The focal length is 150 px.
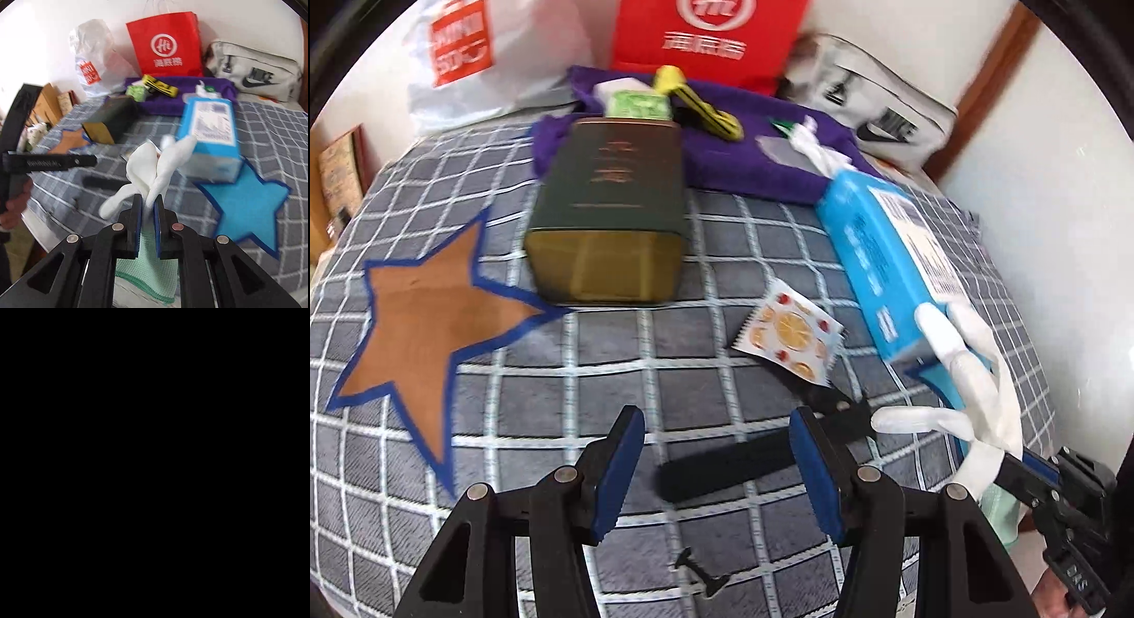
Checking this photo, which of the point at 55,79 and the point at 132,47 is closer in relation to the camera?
the point at 132,47

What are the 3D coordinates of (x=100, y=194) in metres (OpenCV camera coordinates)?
(-0.088, 0.067, 0.224)

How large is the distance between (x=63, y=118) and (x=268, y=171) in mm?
649

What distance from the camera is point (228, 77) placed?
1.252 ft

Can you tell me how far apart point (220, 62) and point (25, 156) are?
1.772 ft

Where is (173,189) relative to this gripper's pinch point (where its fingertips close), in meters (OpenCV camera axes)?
(0.033, 0.008, 0.079)

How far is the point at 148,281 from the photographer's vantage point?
0.079 m

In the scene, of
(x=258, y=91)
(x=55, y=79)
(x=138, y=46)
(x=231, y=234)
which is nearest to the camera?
(x=231, y=234)

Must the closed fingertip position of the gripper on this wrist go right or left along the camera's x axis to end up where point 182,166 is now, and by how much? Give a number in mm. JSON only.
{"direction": "right", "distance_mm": 45}

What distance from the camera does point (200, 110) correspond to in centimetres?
23.6

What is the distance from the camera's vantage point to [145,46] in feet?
1.329

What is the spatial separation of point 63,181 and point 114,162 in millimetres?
123

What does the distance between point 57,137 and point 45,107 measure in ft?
2.293

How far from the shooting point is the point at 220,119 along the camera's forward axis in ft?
0.693

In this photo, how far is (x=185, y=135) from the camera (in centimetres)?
20.0

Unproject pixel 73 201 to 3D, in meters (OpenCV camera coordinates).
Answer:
(-0.141, 0.082, 0.221)

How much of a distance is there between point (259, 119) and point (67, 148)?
19.52 inches

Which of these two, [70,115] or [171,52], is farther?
[70,115]

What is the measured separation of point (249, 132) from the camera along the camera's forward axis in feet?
0.841

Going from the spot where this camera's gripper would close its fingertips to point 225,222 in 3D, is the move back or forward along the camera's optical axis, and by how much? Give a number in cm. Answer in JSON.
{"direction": "forward", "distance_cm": 2.8}

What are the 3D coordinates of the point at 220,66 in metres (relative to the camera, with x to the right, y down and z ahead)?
(0.223, -0.294, 0.384)

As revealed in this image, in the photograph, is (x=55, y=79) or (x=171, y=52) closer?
(x=171, y=52)

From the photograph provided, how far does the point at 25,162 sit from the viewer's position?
0.107 meters

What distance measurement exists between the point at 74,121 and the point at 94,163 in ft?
1.085

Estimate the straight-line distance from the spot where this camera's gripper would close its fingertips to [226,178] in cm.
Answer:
12.8

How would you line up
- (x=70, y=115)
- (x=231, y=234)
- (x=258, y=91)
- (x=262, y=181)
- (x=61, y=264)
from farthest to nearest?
(x=70, y=115)
(x=258, y=91)
(x=262, y=181)
(x=231, y=234)
(x=61, y=264)

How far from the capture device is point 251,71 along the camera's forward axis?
32.4 cm
